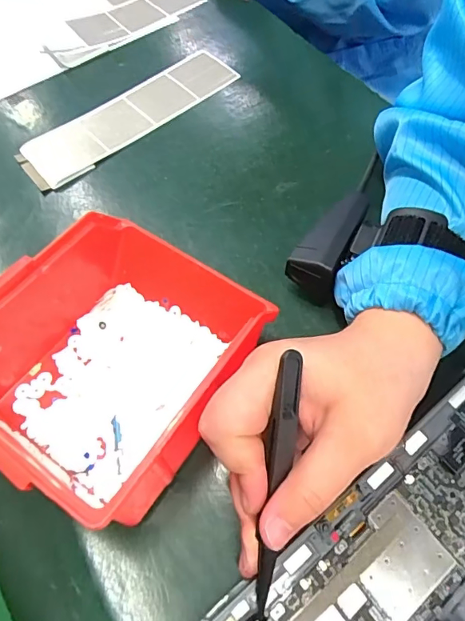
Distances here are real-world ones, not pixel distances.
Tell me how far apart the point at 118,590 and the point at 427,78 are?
1.053 ft

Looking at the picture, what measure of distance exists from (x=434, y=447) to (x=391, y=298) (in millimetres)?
81

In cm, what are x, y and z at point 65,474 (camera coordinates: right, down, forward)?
(-8.7, 8.5, 24.8)

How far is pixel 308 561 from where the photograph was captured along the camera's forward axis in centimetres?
21.3

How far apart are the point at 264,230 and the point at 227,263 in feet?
0.13

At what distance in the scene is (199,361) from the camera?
26.6 centimetres

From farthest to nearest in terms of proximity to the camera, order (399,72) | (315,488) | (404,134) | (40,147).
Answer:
(399,72) > (40,147) > (404,134) > (315,488)

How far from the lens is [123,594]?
0.23m

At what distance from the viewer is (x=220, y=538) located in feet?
0.78

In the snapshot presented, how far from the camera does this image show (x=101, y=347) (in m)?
0.28

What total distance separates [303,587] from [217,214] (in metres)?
0.23

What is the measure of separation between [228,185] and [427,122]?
149 mm

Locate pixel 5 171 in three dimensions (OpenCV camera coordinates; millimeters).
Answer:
(-179, -110, 361)

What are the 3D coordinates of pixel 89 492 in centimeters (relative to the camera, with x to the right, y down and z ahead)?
(-7.3, 9.3, 24.3)

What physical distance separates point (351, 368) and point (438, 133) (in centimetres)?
14.8

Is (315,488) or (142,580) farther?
(142,580)

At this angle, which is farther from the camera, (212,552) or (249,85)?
(249,85)

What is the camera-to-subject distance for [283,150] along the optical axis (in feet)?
1.16

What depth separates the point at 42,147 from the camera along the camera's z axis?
36.7cm

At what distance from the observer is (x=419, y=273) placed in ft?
0.71

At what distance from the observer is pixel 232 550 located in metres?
0.23

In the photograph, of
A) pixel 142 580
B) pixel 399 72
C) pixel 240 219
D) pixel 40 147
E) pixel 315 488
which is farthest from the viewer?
pixel 399 72
